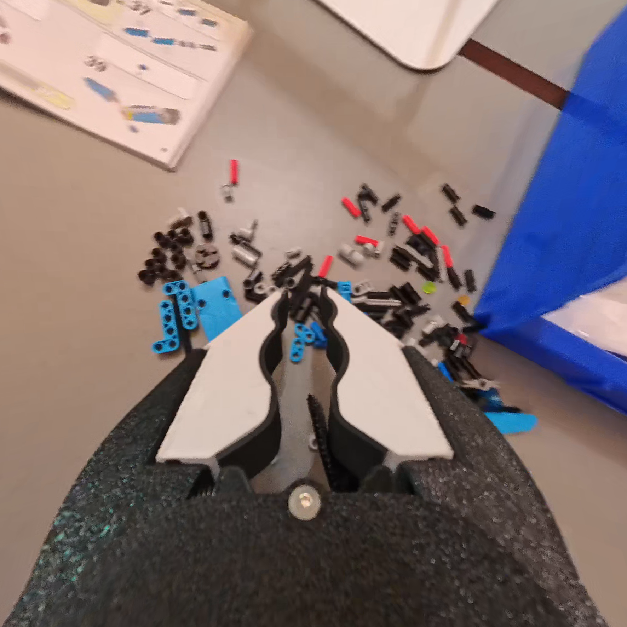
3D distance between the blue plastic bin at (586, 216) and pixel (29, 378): 0.309 metres
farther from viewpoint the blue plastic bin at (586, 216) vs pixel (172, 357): pixel (172, 357)
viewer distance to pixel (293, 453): 0.176 metres
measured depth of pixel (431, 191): 0.215 metres
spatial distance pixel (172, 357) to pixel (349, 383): 0.137 metres
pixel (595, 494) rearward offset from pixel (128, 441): 0.130 metres
